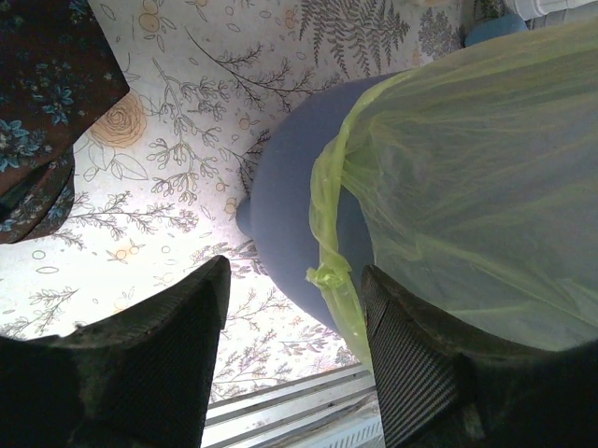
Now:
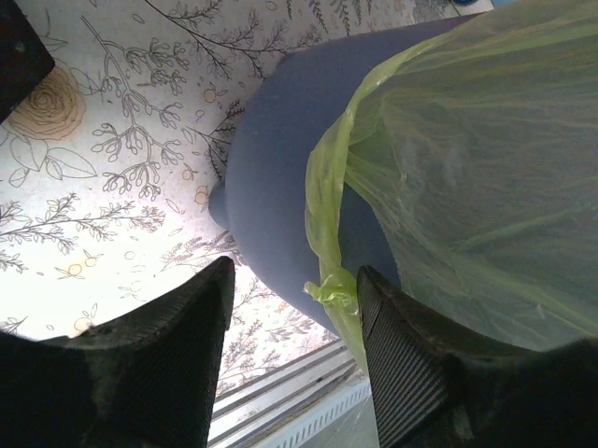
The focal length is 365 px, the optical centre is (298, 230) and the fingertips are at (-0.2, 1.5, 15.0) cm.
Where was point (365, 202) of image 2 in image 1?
[354, 197]
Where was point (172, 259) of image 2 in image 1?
[200, 258]
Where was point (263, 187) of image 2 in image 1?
[279, 194]
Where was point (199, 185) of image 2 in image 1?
[229, 197]
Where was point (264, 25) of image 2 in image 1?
[294, 71]
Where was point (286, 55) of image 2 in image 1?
[311, 95]
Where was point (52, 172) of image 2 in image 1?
[115, 172]
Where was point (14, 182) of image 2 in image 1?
[87, 177]
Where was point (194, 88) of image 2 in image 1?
[232, 116]
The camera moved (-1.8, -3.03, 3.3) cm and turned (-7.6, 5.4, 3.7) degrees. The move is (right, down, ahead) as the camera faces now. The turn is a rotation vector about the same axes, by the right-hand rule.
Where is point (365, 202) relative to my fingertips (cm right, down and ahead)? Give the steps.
In image 1: (354, 197)
Lens distortion: small
Without the rotation = (354, 197) rotated by (7.6, -5.4, -3.7) degrees = (316, 145)
Parallax in y = 145 − 202 = -57 px
Pixels from centre = 145 − 230 = -85 px
Depth = (focal length × move down − pixels from centre × move ahead) ÷ parallax = (365 × (-3.03) − (-85) × 3.3) ÷ (-57) = (-1105.95 − (-280.5)) ÷ (-57) = -825.45 ÷ (-57) = 14.5 cm
Right of the camera = (x − centre x) × depth ÷ focal length = (365 − 298) × 14.5 ÷ 365 = 2.7 cm
Down from the camera = (y − centre y) × depth ÷ focal length = (202 − 230) × 14.5 ÷ 365 = -1.1 cm
From the fingertips = (right, down, depth) − fingertips = (2.7, -1.1, 14.5) − (-0.2, 1.5, 15.0) = (2.9, -2.6, -0.5) cm
Would closing now pinch that exact spot? no
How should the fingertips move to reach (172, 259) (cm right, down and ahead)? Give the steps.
In image 1: (200, 258)
Lens distortion: small
Without the rotation = (200, 258) rotated by (7.6, -5.4, -3.7) degrees = (163, 217)
Parallax in y = 217 − 259 = -42 px
Pixels from centre = 217 − 230 = -13 px
Depth = (focal length × move down − pixels from centre × move ahead) ÷ parallax = (365 × (-3.03) − (-13) × 3.3) ÷ (-42) = (-1105.95 − (-42.9)) ÷ (-42) = -1063.05 ÷ (-42) = 25.3 cm
Right of the camera = (x − centre x) × depth ÷ focal length = (172 − 298) × 25.3 ÷ 365 = -8.7 cm
Down from the camera = (y − centre y) × depth ÷ focal length = (259 − 230) × 25.3 ÷ 365 = 2.0 cm
From the fingertips = (right, down, depth) − fingertips = (-8.7, 2.0, 25.3) − (-0.2, 1.5, 15.0) = (-8.5, 0.5, 10.3) cm
Would closing now pinch that exact spot? no
